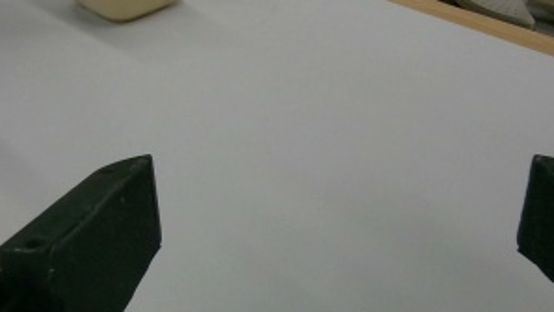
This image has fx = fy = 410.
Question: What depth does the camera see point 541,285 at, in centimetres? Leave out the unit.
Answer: 18.0

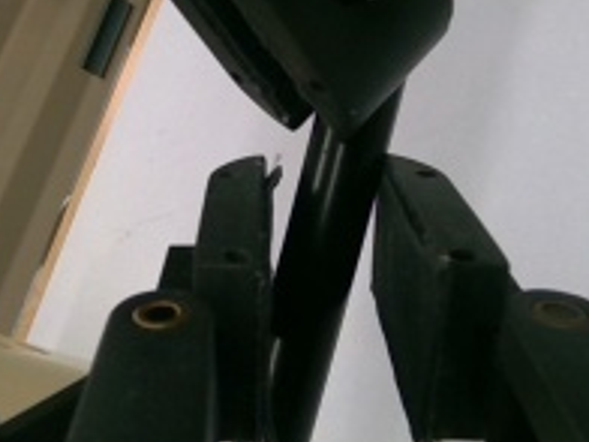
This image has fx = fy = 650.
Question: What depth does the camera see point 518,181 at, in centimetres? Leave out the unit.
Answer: 17.5

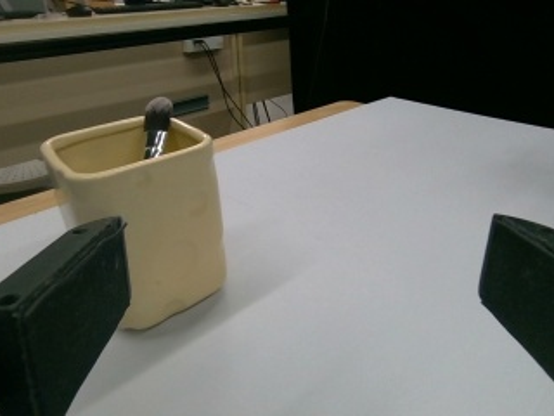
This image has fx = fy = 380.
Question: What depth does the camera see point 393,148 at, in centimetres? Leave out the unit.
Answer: 48.2

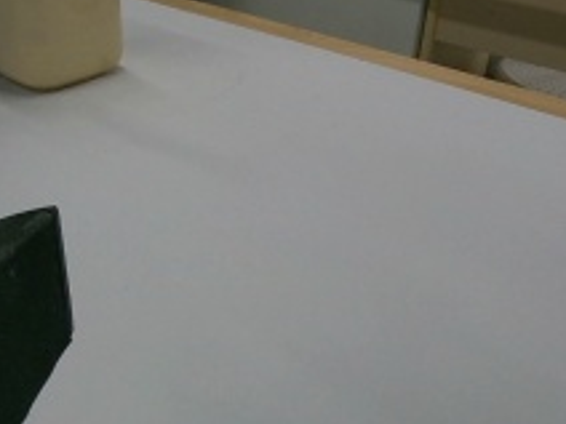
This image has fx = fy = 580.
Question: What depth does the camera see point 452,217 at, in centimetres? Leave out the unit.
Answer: 29.0

